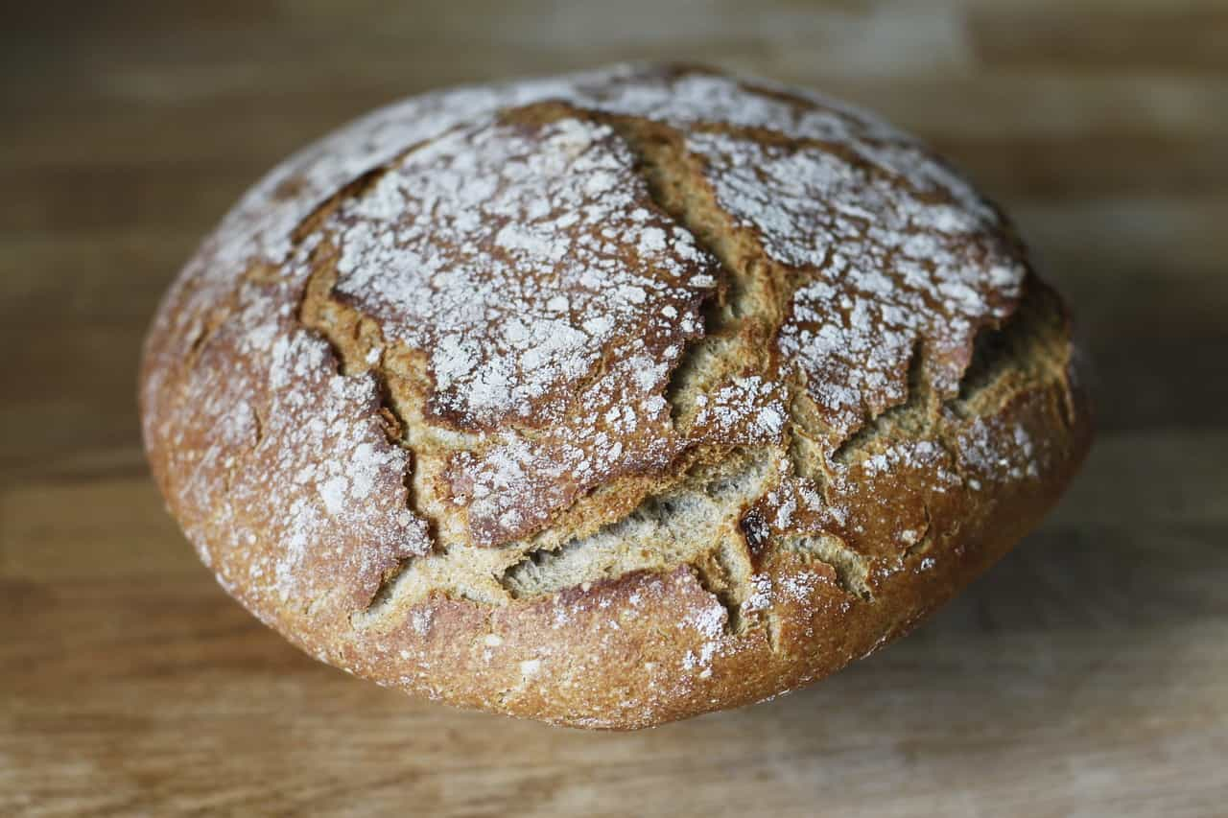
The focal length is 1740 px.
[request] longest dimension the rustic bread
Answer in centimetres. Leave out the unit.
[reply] 23.0
